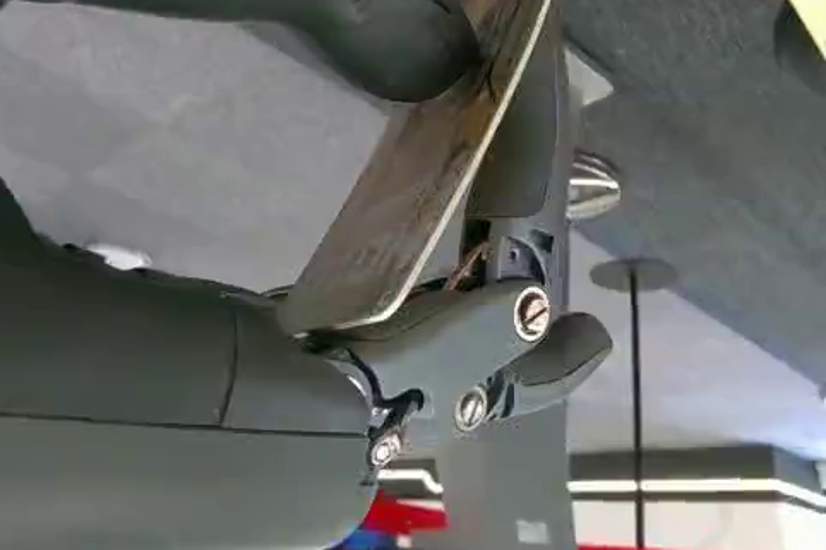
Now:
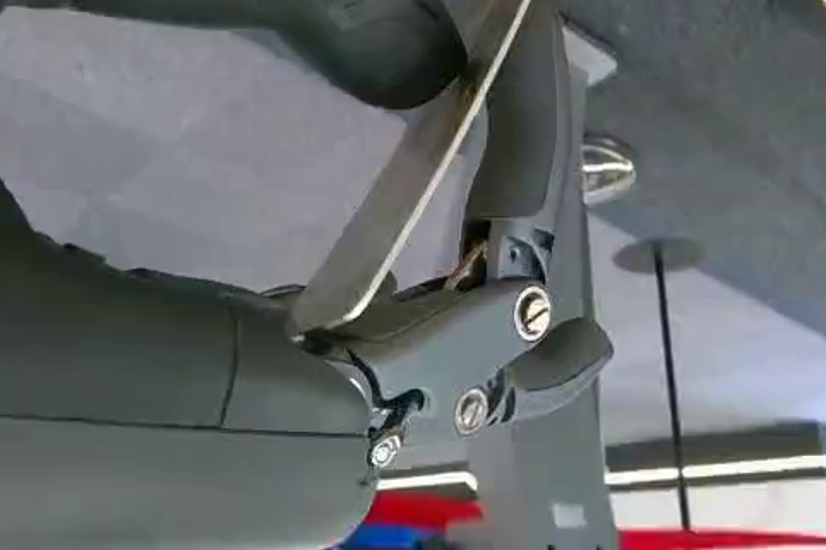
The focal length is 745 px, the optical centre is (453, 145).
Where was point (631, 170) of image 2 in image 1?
[616, 189]
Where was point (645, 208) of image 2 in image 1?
[626, 227]
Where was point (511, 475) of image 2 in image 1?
[481, 480]
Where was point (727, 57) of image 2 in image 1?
[720, 89]
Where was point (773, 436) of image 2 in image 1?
[729, 456]
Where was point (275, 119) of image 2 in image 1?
[267, 110]
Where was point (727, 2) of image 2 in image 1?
[726, 37]
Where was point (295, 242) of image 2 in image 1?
[275, 232]
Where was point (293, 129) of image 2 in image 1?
[285, 122]
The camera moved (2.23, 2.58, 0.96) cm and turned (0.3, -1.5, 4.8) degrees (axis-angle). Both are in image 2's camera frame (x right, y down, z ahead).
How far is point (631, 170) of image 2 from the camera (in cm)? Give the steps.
Same point in image 1: (616, 189)
Lens distortion: small
Corrected for the turn = (616, 189) rotated by (-0.3, 1.5, -4.8) degrees = (640, 178)
Parallax in x = 640 - 631 = 9 px, too small to triangulate
Estimated depth ≈ 184.0 cm
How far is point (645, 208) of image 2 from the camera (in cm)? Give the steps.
Same point in image 1: (626, 227)
Lens distortion: small
Corrected for the turn = (626, 227) rotated by (-0.3, 1.5, -4.8) degrees = (653, 216)
Parallax in x = 653 - 645 = 8 px, too small to triangulate
Estimated depth ≈ 208.4 cm
